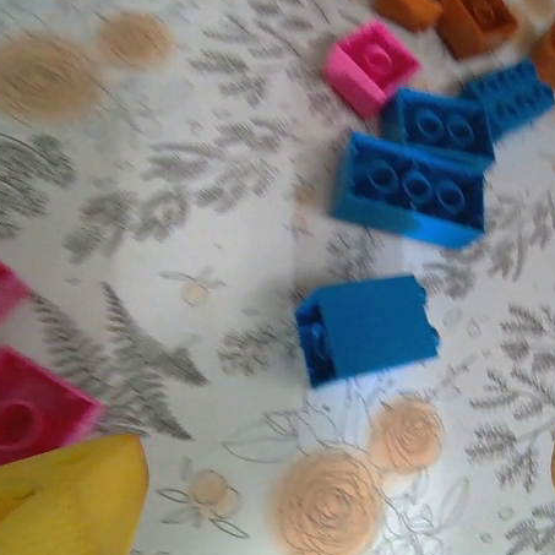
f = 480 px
**Question:** The pink brick at (x=370, y=64) would fall on which page of a book spread, left or right, if the image is printed mirrored?
[A] left [B] right
**Answer:** [A] left

**Question:** Scanning upward from the bottom edge of the image, which of the pink brick at (x=370, y=64) or the single blue lego at (x=366, y=330) do you hit first?
[A] the pink brick [B] the single blue lego
**Answer:** [B] the single blue lego

